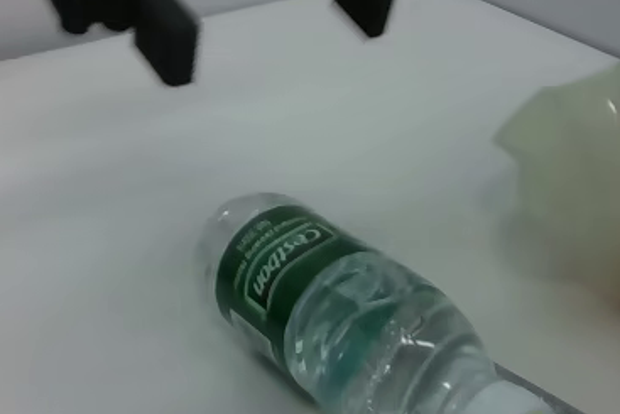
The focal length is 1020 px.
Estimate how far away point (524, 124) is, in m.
0.48
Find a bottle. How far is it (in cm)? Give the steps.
Location: (364, 333)
Opposite edges: (326, 411), (422, 280)
Apparent span = sqrt((422 - 326)**2 + (411 - 280)**2) = 162 px
Actual span ~ 5.9 cm
Depth = focal length * actual span / apparent span = 1020 * 5.9 / 162 = 37.1 cm
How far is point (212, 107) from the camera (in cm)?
68.2
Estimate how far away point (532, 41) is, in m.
0.73
